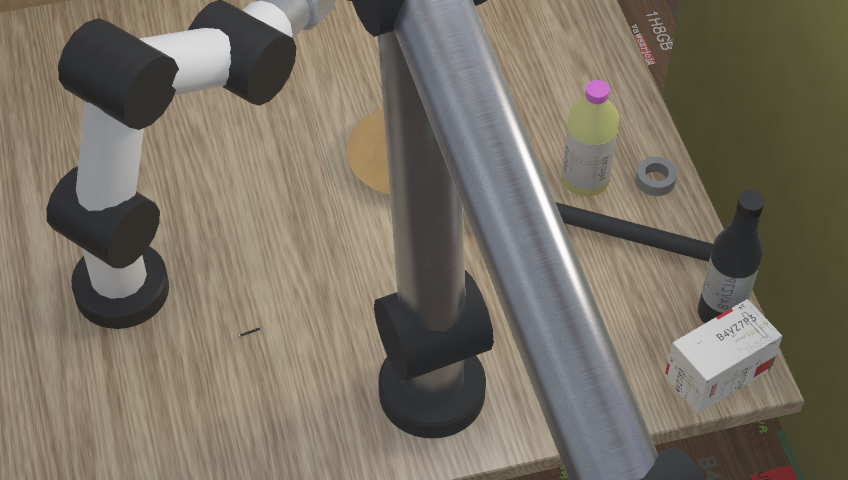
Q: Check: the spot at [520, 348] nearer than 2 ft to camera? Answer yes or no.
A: No.
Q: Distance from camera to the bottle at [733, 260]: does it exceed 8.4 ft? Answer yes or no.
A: No.
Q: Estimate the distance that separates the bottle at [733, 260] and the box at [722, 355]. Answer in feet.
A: 0.4
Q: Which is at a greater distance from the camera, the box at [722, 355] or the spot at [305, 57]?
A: spot at [305, 57]
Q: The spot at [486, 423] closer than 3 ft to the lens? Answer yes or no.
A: No.
